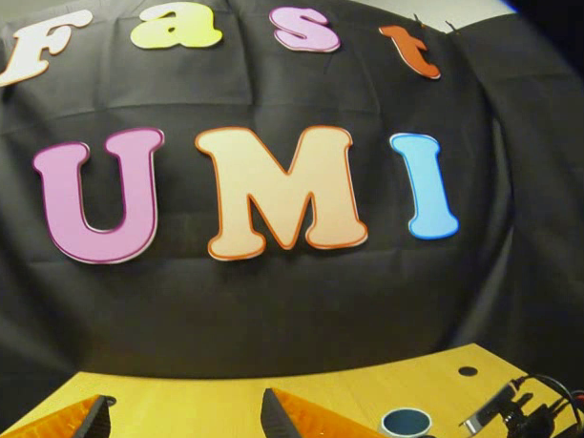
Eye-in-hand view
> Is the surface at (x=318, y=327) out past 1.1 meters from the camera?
Nope.
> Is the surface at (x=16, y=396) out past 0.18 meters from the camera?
Yep.
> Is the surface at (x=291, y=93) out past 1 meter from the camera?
Nope.
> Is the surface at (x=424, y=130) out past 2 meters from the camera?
Nope.
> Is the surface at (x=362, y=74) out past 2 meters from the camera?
Nope.
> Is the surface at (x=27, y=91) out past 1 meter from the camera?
Nope.
